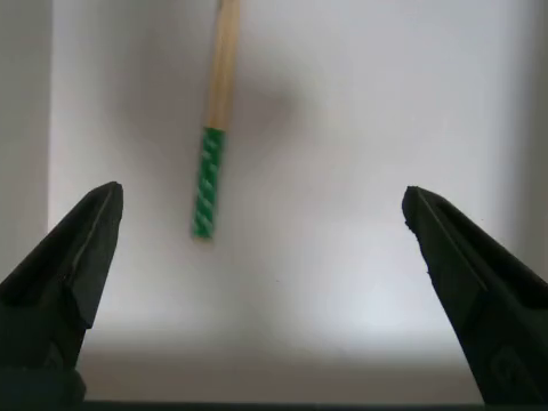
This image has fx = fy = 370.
Q: I'm checking: the chopsticks @ (211, 148) further than 42 centimetres from the camera?
A: no
Q: Estimate the camera's range to the surface at (409, 55). Report lengths in centimetres.
A: about 25.3 centimetres
Q: Estimate the distance from the camera to the surface at (314, 176). Report lengths in centimetres.
A: about 26.6 centimetres
Q: Would you say the surface at (18, 167) or the surface at (370, 352) is farther from the camera?
A: the surface at (370, 352)
Q: What's the z-distance of the surface at (137, 186) from the camera? Report lengths in centimetres.
A: about 25.2 centimetres
Q: From the camera, how far is the surface at (139, 177)? Report lengths in centimetres.
A: about 25.2 centimetres
